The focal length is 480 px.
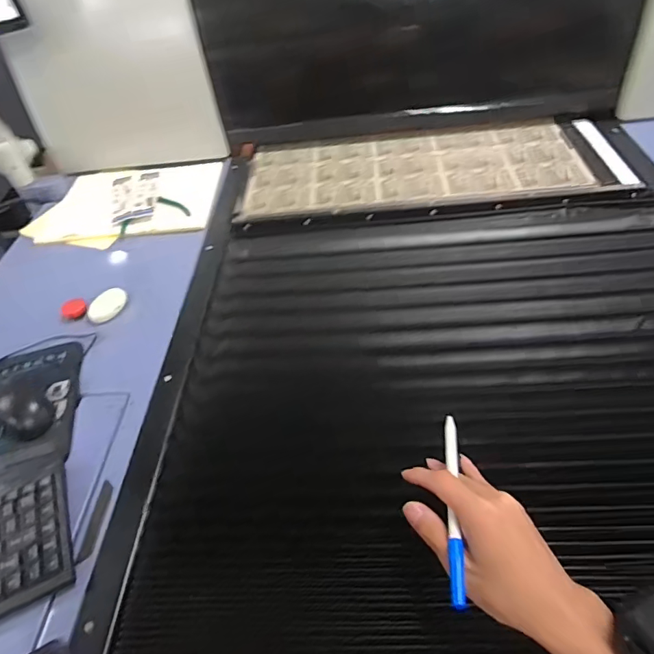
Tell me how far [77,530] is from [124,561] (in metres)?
0.060

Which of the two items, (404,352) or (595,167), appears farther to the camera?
(595,167)

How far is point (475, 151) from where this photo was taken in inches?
36.81

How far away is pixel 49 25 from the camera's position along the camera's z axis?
32.13 inches

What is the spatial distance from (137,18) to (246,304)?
0.572 m

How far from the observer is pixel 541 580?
1.120 feet

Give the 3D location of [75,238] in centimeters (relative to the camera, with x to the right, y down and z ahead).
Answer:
(-45.5, -16.0, 87.0)

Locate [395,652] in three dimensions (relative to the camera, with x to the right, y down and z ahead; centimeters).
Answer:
(5.6, 26.5, 39.1)

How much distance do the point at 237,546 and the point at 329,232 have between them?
51.0cm

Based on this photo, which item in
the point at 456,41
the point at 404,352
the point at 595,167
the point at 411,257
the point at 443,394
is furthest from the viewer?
the point at 456,41

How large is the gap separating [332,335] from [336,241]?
0.680 ft

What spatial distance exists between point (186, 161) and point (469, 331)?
0.694 m

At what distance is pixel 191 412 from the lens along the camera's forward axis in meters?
0.587

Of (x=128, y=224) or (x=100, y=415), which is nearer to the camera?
(x=100, y=415)

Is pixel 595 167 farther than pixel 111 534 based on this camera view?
Yes

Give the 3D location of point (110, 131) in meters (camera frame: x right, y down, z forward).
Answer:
(-0.418, -0.379, 0.928)

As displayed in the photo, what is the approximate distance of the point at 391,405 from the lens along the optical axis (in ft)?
1.796

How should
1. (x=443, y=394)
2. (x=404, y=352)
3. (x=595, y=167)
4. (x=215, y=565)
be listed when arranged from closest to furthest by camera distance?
(x=215, y=565)
(x=443, y=394)
(x=404, y=352)
(x=595, y=167)

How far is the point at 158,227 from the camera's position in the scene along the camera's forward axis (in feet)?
2.771

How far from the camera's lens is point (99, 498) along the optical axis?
0.507m

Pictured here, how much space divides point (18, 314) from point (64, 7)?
1.722 ft

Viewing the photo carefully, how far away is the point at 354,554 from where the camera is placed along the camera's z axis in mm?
454

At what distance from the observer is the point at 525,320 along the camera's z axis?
0.656m
